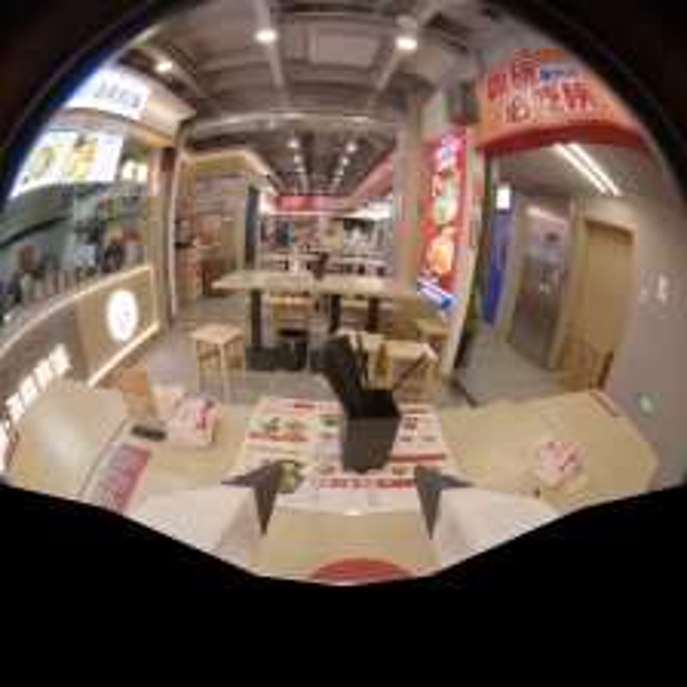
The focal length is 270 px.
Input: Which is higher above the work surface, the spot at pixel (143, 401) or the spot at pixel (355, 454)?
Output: Of the spot at pixel (143, 401) and the spot at pixel (355, 454), the spot at pixel (143, 401) is higher.
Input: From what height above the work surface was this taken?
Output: The lens's height over the work surface is 15.2 inches.
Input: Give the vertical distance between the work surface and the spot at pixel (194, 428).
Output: Measured up from the work surface, the spot at pixel (194, 428) is at 1.8 inches.
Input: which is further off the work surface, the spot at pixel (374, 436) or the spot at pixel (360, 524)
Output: The one that's higher is the spot at pixel (374, 436).
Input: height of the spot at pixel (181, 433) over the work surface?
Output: Measured up from the work surface, the spot at pixel (181, 433) is at 1.3 inches.
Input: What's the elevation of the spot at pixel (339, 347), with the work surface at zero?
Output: The spot at pixel (339, 347) is 7.9 inches above the work surface.
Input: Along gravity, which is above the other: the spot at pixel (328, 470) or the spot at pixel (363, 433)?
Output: The one that's higher is the spot at pixel (363, 433).
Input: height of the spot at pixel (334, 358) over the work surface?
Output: Measured up from the work surface, the spot at pixel (334, 358) is at 7.4 inches.
